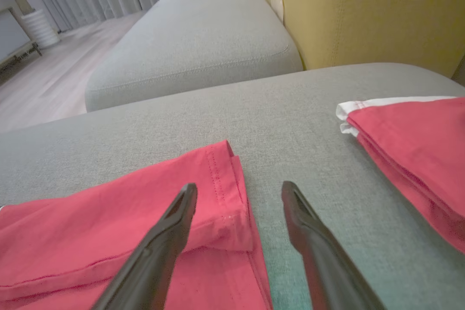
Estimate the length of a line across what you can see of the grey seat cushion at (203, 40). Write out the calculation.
Real size ~ 48.0 cm
Endpoints: (105, 59), (282, 25)
Size in the image = sqrt((282 - 105)**2 + (59 - 25)**2) = 180 px
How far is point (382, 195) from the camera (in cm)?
15.7
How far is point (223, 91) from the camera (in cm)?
30.5
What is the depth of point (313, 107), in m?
0.241
